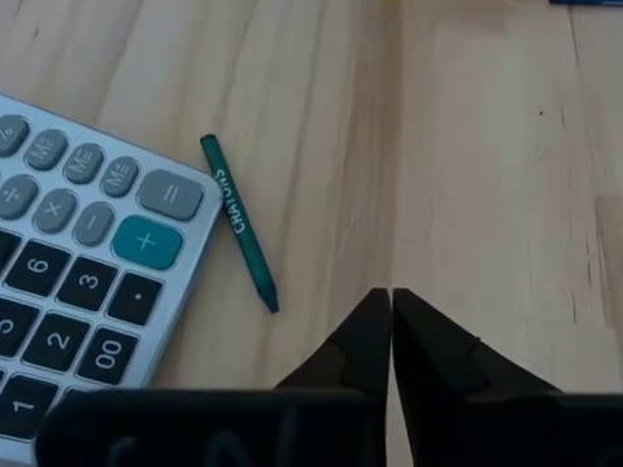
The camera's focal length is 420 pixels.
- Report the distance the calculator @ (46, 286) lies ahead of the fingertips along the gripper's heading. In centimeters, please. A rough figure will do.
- It's 4cm.
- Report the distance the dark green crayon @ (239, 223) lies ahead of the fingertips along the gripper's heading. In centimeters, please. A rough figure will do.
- It's 8cm.
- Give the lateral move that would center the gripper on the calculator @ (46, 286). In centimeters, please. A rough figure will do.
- Maybe 12cm to the left.
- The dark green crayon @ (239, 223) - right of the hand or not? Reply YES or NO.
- NO
